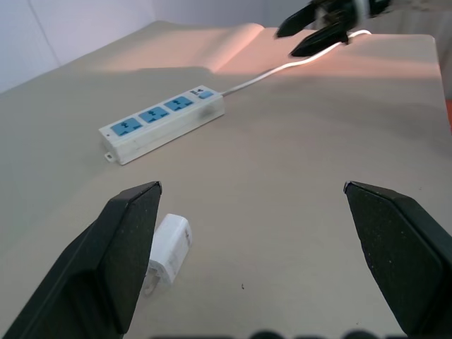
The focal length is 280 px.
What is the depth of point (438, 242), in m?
0.06
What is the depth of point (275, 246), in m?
0.24
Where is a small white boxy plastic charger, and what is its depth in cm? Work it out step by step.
Position in the image: (171, 241)
Edges: (163, 282), (177, 215)
Apparent span = √((177 − 163)² + (282 − 215)²) = 68 px
Actual span ≈ 5.4 cm
Distance from the camera = focal length × actual span ÷ apparent span = 280 × 5.4 ÷ 68 = 22.2 cm
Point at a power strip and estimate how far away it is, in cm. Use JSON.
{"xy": [134, 135], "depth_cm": 34.6}
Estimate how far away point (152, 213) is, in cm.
9.4
